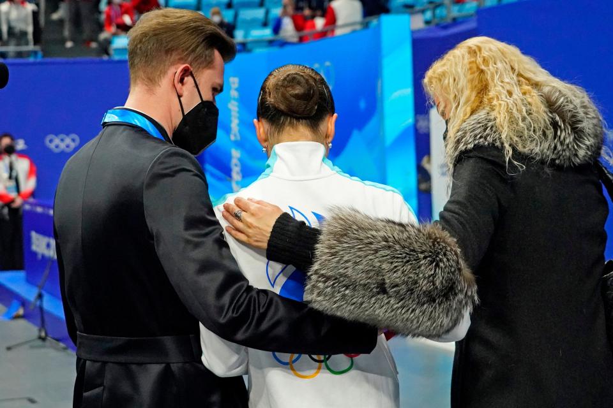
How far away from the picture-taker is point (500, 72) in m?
1.61

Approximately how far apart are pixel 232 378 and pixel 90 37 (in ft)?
45.5

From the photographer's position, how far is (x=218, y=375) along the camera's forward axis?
5.11 ft

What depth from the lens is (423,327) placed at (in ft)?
4.55

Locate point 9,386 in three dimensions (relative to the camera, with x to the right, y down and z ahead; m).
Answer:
(-2.04, 1.25, 4.89)

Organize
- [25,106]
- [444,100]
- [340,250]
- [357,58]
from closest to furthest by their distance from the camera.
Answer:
[340,250] → [444,100] → [357,58] → [25,106]

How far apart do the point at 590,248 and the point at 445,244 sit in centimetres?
41

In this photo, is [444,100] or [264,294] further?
[444,100]

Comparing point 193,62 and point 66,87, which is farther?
point 66,87

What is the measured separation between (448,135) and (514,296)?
391mm

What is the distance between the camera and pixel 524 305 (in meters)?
1.56

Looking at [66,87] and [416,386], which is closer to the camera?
[416,386]

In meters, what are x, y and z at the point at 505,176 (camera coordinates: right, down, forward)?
(0.42, -0.06, 1.52)

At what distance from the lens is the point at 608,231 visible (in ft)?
16.0

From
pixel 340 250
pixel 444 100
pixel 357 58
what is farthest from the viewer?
pixel 357 58

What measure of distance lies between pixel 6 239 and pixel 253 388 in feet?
30.4

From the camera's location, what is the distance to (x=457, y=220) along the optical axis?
1.45 m

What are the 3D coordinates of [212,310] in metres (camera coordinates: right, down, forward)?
(-0.18, 0.21, 1.37)

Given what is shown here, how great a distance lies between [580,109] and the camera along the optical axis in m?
1.59

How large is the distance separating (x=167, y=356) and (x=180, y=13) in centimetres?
78

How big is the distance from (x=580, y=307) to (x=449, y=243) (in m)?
0.40

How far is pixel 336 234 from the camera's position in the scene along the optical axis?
1.43 meters

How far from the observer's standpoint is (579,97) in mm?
1620
